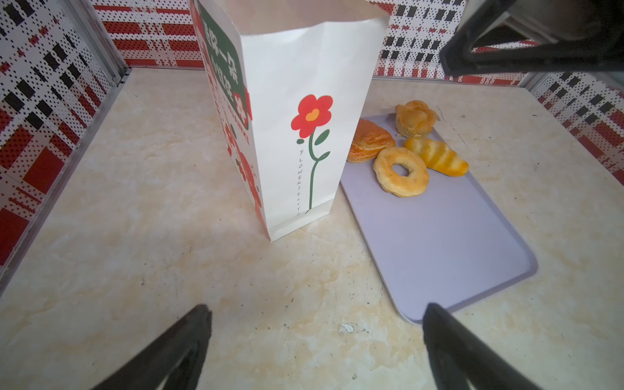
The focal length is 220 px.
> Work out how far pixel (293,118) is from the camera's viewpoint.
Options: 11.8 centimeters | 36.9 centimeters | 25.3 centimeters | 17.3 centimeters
17.3 centimeters
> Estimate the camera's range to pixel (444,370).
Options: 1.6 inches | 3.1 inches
3.1 inches
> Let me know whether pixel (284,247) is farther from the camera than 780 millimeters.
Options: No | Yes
No
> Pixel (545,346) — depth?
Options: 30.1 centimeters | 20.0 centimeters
30.1 centimeters
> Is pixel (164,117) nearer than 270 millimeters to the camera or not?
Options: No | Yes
No
